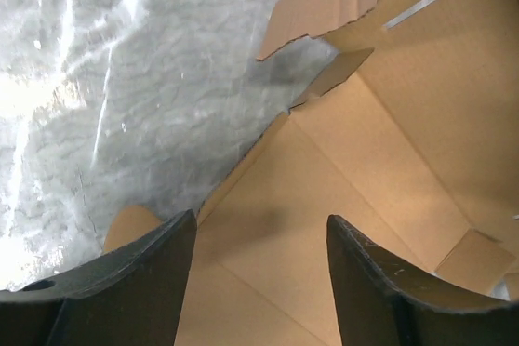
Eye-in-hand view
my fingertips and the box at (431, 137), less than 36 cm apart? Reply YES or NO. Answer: YES
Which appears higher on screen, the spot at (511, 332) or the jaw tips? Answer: the jaw tips
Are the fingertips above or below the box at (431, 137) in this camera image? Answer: below
